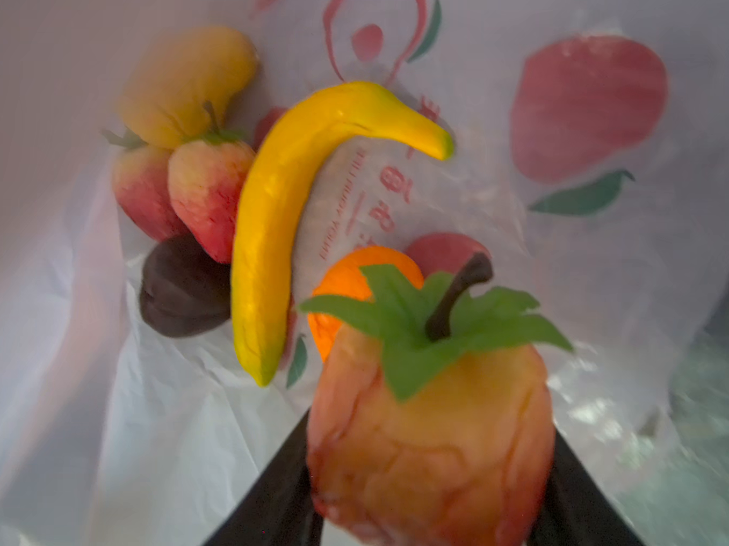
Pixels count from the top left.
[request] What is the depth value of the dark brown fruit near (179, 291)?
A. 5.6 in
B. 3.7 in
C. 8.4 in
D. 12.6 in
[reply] C
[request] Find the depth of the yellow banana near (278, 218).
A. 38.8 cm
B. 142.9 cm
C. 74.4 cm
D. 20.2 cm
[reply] D
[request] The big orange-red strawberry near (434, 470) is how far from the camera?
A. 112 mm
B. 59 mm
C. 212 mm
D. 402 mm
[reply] B
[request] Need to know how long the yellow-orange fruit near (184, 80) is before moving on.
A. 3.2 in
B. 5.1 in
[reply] A
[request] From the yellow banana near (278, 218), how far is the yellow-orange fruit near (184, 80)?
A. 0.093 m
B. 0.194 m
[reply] A
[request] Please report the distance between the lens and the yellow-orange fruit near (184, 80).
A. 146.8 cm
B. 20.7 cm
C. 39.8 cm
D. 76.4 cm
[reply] B
